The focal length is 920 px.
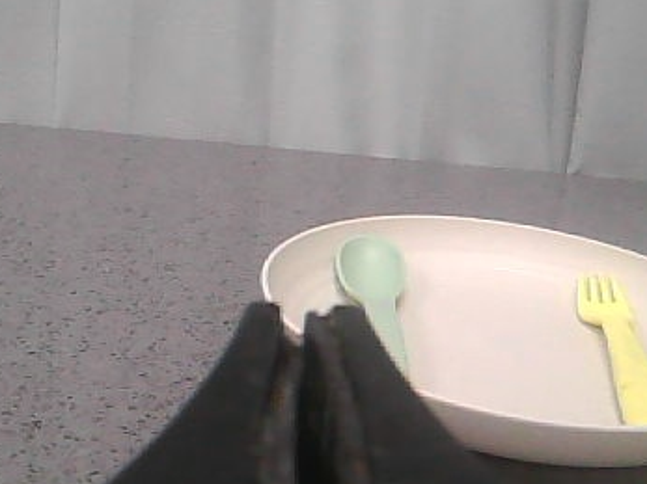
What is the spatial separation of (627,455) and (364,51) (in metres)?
0.511

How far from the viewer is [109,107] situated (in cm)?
76.8

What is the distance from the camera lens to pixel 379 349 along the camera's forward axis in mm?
102

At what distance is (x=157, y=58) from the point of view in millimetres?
757

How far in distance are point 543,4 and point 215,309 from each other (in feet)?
1.507

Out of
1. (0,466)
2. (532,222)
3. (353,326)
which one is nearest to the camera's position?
(353,326)

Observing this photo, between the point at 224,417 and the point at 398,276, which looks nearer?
the point at 224,417

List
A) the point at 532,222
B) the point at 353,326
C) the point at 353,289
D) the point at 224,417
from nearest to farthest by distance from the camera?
the point at 224,417 < the point at 353,326 < the point at 353,289 < the point at 532,222

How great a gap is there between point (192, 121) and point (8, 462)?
1.627 feet

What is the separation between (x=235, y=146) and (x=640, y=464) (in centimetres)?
51.0

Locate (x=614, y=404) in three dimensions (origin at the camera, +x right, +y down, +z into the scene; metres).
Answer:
(0.120, 0.067, 0.388)

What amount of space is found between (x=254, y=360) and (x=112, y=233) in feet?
1.500

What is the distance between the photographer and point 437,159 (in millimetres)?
805

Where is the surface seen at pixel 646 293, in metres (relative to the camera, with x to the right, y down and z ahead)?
(0.163, 0.025, 0.473)

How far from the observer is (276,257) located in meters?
0.433

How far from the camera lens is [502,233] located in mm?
516

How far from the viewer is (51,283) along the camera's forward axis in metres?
0.458

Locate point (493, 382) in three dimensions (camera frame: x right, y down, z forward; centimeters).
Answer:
(7.2, 5.9, 39.9)

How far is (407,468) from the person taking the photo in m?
0.077

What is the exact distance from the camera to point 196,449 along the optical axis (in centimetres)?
7.7

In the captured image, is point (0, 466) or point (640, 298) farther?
point (640, 298)

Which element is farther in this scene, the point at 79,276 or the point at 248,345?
the point at 79,276

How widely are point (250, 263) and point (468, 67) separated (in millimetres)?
353
